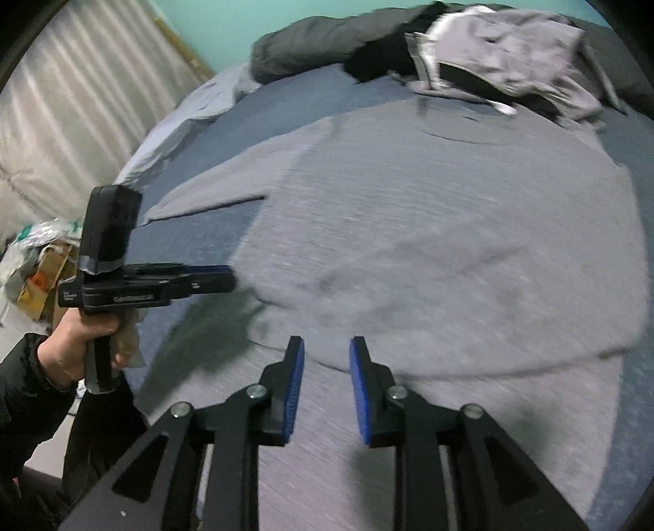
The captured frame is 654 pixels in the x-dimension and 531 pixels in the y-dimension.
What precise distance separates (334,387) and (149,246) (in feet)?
1.634

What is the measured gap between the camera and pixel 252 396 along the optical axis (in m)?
0.073

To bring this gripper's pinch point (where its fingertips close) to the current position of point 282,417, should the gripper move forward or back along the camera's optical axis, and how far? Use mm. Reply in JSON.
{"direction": "back", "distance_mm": 61}

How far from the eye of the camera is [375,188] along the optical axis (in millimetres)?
250

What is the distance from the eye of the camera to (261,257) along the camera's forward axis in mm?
276

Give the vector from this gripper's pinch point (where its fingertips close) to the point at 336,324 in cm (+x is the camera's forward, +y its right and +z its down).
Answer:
(7.3, 0.7, 0.1)

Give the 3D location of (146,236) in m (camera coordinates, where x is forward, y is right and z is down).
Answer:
(0.482, -0.433, -0.102)

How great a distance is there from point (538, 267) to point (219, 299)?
12.52 inches

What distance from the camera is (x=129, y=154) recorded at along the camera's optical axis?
105.2 cm

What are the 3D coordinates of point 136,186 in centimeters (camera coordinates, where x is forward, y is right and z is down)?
(71.9, -74.1, -36.5)

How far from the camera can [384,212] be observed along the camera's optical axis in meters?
0.232

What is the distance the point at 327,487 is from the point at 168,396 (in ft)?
0.682

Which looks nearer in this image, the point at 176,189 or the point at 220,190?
the point at 220,190

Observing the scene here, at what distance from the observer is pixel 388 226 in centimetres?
22.3

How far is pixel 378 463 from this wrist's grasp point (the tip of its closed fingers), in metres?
0.099

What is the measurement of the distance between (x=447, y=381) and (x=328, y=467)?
0.349 feet

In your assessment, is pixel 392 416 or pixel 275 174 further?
pixel 275 174

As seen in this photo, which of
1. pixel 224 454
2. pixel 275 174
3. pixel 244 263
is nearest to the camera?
pixel 224 454

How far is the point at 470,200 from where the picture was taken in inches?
7.88

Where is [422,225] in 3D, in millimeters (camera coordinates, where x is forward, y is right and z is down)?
(209, 86, -48)

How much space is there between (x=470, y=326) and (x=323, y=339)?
4.57 inches

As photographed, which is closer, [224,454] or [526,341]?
[224,454]

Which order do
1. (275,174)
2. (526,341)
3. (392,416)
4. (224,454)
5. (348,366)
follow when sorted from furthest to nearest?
1. (275,174)
2. (348,366)
3. (526,341)
4. (392,416)
5. (224,454)

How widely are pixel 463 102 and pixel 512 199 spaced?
0.907 ft

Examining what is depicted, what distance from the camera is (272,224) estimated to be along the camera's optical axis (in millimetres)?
291

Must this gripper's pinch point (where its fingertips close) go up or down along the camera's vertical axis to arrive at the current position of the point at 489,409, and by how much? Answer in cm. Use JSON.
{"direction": "down", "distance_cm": 4.8}

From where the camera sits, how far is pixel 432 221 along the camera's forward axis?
20.7 cm
